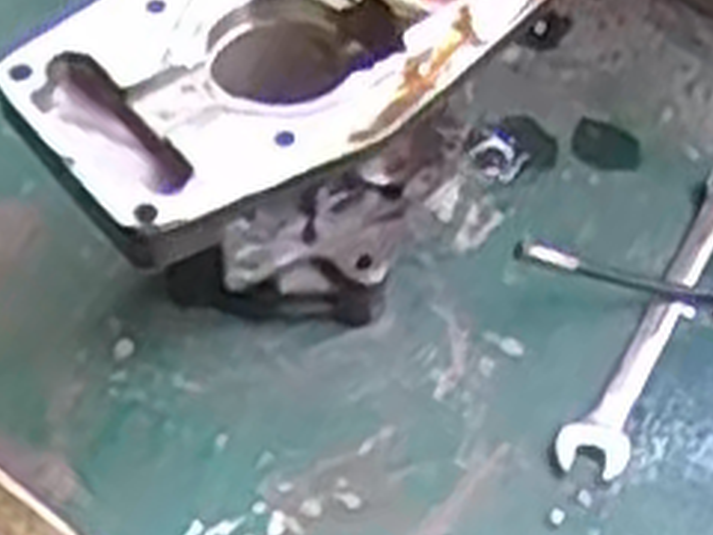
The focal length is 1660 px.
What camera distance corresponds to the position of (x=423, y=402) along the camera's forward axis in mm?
647

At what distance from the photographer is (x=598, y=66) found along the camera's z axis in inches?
29.52

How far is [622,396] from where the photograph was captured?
64.5 centimetres

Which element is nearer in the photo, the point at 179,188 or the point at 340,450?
the point at 179,188

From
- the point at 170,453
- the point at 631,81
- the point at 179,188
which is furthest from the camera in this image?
the point at 631,81

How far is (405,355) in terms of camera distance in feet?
2.155

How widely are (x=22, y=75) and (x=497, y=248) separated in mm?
204

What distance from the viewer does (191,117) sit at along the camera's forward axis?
0.588 metres

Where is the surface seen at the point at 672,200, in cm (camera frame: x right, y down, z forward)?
(13.6, -2.9, 70.4)

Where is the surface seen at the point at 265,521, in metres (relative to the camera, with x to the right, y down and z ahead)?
(-0.033, 0.094, 0.617)

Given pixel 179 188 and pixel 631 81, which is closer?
pixel 179 188

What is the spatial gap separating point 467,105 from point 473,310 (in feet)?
0.374

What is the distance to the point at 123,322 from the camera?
0.665m

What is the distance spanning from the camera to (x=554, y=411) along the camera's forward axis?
0.639 metres

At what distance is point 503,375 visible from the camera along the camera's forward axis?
652mm

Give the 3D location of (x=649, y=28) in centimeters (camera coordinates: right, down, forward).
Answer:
(13.6, -11.1, 76.3)

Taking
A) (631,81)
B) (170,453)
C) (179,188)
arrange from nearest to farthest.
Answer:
1. (179,188)
2. (170,453)
3. (631,81)

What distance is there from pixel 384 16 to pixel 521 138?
0.132m

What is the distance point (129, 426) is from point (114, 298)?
5.9 cm

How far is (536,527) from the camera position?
61.8 cm

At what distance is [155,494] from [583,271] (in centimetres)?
18.6

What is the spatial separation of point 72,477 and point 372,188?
15.4 centimetres

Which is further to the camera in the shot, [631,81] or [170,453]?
[631,81]
